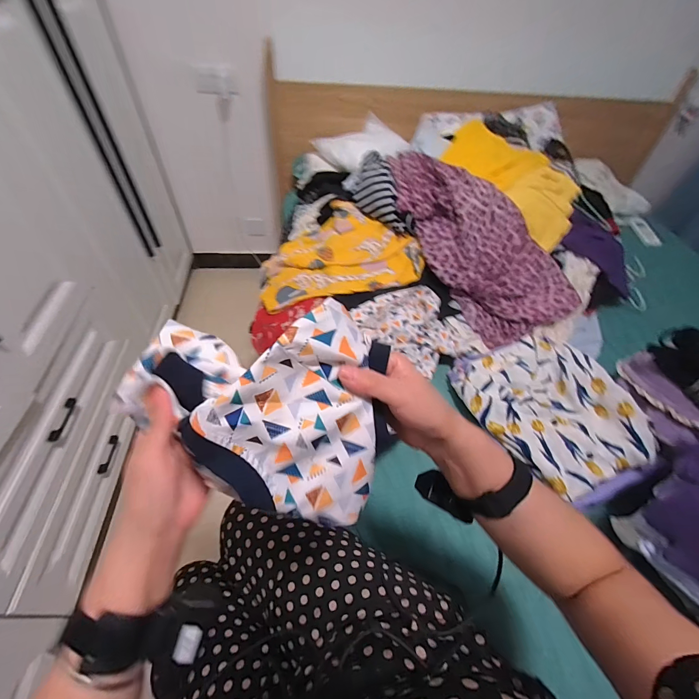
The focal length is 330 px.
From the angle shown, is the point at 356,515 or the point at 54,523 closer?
the point at 356,515

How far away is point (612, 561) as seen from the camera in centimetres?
27.0

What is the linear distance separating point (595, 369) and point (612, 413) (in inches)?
3.45

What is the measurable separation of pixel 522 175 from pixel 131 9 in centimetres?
162.3

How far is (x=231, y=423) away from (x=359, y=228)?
0.77 metres

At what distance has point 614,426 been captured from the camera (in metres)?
0.59

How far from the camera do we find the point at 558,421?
61.2 cm

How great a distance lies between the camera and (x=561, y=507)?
29.0cm

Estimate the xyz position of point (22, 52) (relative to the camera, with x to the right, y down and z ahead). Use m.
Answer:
(-0.737, -0.670, 0.736)

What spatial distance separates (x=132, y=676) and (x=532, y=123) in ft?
5.07

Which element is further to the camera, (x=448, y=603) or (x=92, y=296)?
(x=92, y=296)

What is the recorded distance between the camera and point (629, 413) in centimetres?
58.5

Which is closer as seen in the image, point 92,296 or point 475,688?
point 475,688

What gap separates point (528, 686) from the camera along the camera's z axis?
35.8 cm

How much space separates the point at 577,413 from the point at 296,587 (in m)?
0.58

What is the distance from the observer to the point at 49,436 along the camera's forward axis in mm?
754

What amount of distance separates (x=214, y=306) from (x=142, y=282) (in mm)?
406

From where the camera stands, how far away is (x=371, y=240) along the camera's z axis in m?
0.87

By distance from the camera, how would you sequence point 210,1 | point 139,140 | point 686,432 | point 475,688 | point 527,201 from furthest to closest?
point 210,1 → point 139,140 → point 527,201 → point 686,432 → point 475,688

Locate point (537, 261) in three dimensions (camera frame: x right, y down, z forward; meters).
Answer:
(0.464, -0.217, 0.807)

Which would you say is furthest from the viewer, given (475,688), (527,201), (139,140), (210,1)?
(210,1)

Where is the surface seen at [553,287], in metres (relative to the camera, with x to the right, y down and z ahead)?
(0.503, -0.152, 0.803)

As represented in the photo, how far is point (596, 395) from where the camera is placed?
631mm
